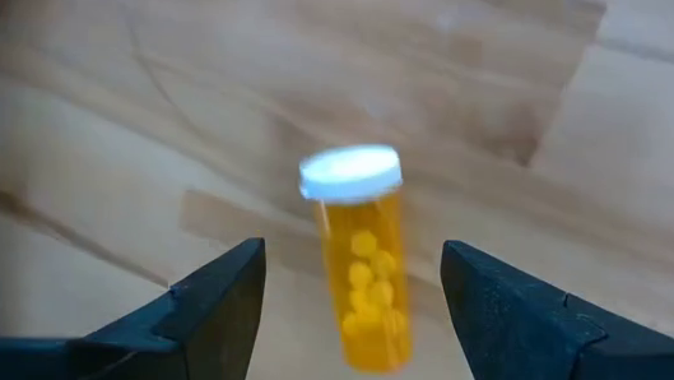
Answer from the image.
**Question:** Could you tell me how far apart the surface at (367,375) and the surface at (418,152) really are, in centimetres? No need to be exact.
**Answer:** 9 cm

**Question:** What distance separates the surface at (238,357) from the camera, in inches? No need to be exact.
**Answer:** 3 in

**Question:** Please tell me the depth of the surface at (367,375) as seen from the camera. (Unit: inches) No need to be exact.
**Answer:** 6 in

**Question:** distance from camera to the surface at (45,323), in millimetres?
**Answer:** 189 mm

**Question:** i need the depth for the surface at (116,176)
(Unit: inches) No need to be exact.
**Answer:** 6 in

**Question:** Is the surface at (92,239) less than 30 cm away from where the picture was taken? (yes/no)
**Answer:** yes

